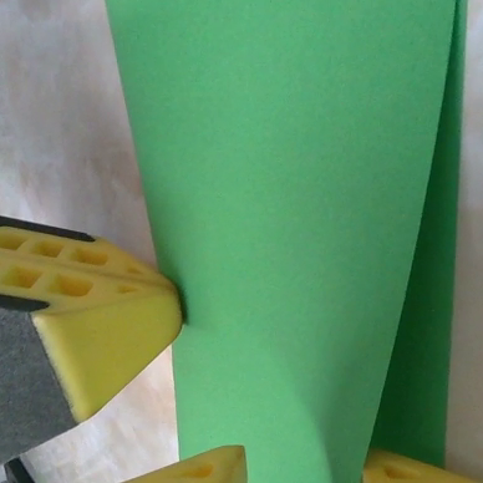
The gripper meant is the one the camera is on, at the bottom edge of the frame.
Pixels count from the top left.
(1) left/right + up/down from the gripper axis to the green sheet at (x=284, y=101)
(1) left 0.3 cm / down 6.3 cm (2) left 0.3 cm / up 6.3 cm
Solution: (2) left 0.3 cm / up 6.3 cm
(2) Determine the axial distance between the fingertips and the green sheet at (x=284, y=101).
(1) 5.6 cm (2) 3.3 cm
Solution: (2) 3.3 cm
